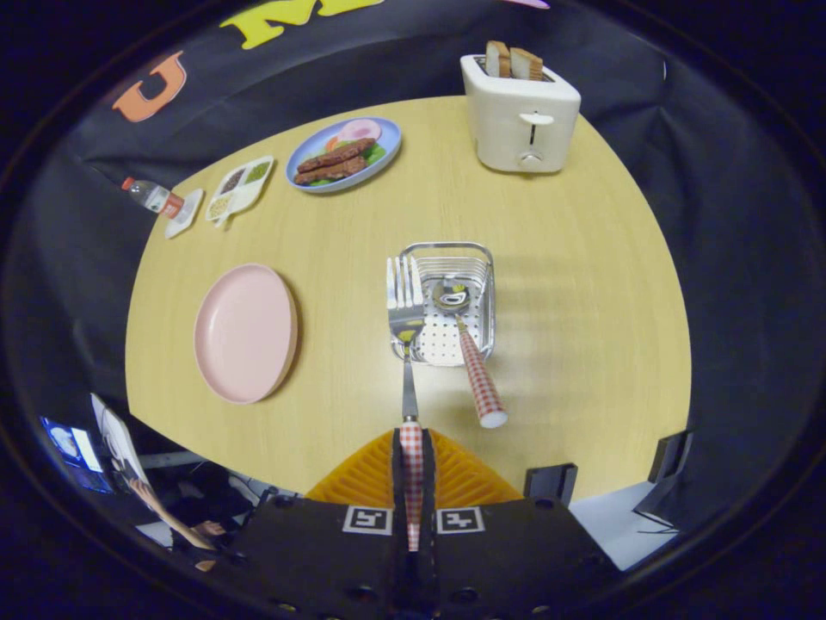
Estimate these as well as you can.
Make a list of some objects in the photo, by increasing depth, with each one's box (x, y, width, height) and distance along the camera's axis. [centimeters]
- metal wire basket: [391, 242, 104, 125], 28.3 cm
- pink oval plate: [194, 264, 104, 140], 33.5 cm
- blue oval plate: [285, 116, 117, 78], 37.1 cm
- white divided sauce dish: [206, 156, 68, 71], 40.1 cm

